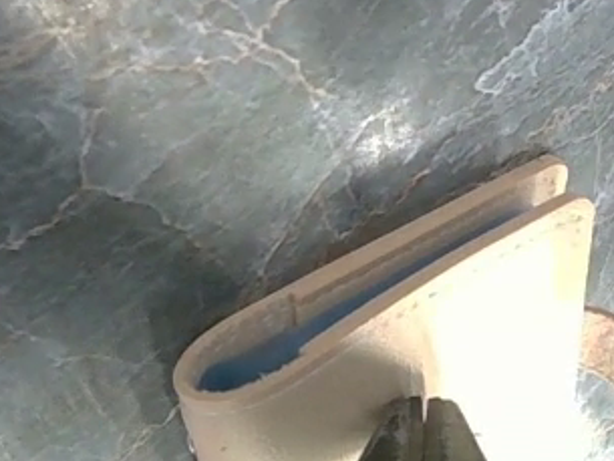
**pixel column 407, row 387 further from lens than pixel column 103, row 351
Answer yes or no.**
yes

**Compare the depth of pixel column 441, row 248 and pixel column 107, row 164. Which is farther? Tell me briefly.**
Farther: pixel column 441, row 248

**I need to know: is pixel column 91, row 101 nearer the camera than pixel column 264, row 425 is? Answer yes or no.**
yes

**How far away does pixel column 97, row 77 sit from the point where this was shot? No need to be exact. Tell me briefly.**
Depth: 0.10 m.

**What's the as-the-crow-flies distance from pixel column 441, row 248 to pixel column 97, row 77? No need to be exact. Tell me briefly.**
Roughly 0.07 m.

